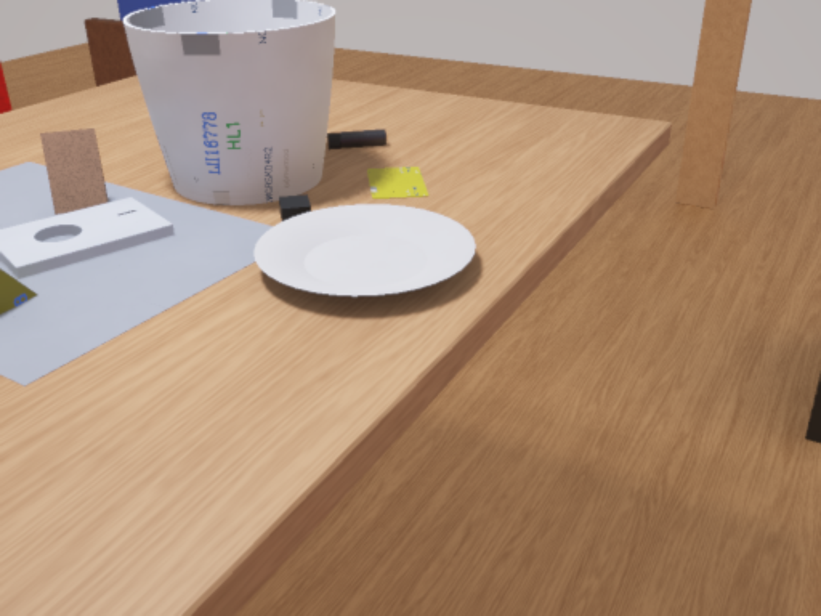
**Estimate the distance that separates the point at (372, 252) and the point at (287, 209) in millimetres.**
104

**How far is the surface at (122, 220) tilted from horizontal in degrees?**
1

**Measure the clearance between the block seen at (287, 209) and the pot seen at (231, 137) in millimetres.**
27

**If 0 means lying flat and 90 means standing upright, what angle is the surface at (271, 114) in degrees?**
82

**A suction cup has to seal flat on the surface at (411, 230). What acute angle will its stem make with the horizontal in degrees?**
68

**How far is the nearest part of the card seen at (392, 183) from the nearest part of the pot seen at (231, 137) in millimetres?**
46

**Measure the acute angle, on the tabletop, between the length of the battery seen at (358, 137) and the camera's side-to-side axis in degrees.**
12

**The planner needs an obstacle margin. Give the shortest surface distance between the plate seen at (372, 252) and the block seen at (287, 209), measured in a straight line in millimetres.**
14

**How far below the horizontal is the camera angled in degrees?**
28

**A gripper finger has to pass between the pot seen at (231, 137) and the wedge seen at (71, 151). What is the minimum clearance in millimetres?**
51

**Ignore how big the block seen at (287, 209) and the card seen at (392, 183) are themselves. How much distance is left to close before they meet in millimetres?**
65

